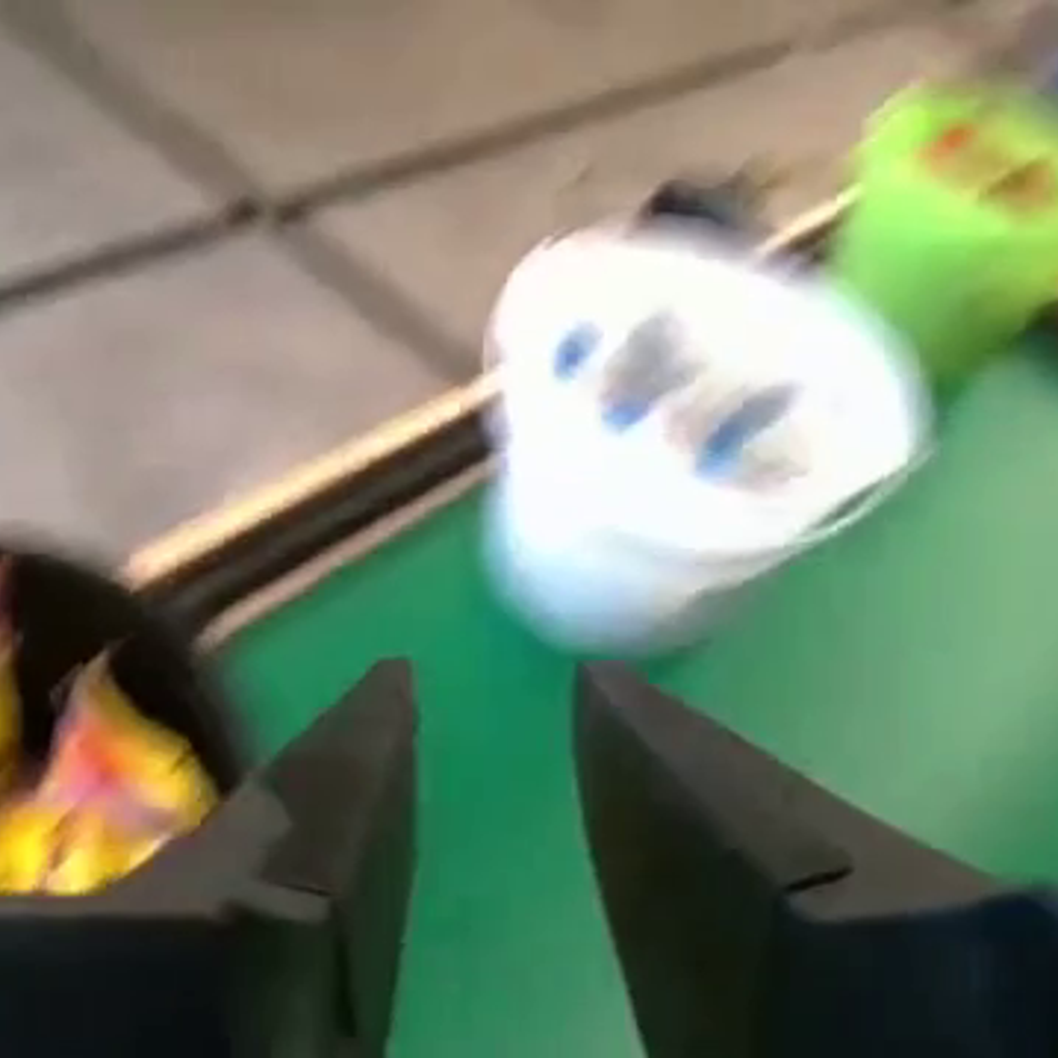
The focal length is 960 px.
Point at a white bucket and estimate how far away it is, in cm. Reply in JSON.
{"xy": [632, 531], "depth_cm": 32.6}
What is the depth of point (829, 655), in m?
0.414
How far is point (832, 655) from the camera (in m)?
0.414
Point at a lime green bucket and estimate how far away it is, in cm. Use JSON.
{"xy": [965, 237], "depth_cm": 48.9}
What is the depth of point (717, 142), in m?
2.753
